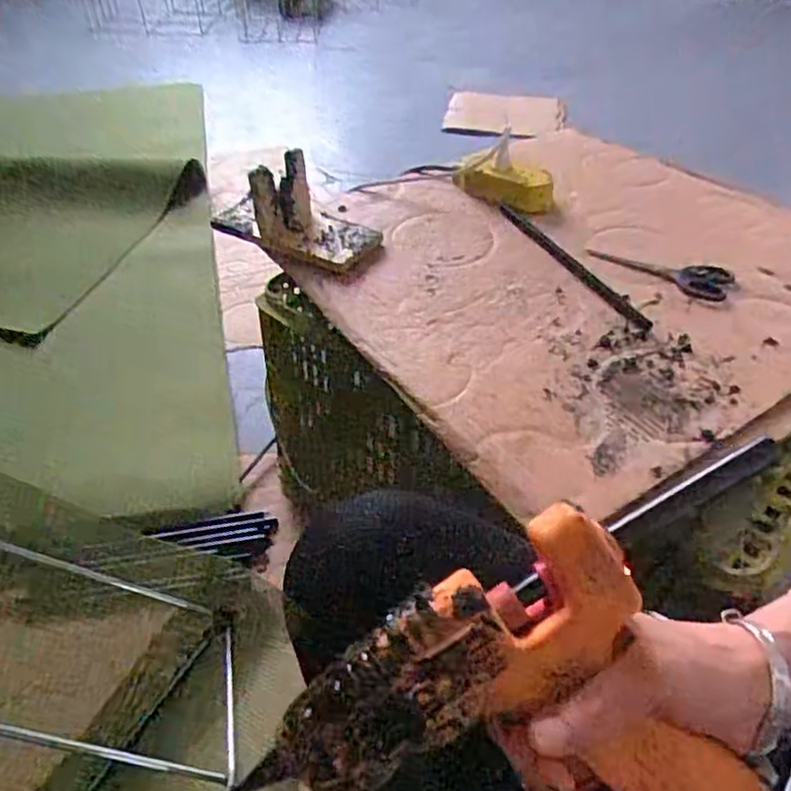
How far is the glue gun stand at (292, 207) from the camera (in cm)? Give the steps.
Edge pixels: (250, 170), (349, 273)
Physical size across the line of sight ≈ 16.3 cm
Apparent size = √((349 − 250)² + (273 − 170)²) = 143 px
Focal length ≈ 670 px
Depth = focal length × physical size ÷ apparent size = 670 × 16.3 ÷ 143 = 76.4 cm
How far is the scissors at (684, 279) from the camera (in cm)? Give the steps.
Edge pixels: (588, 254), (734, 274)
Physical size across the line of sight ≈ 16.0 cm
Apparent size = √((734 − 588)² + (274 − 254)²) = 147 px
Depth = focal length × physical size ÷ apparent size = 670 × 16.0 ÷ 147 = 72.9 cm
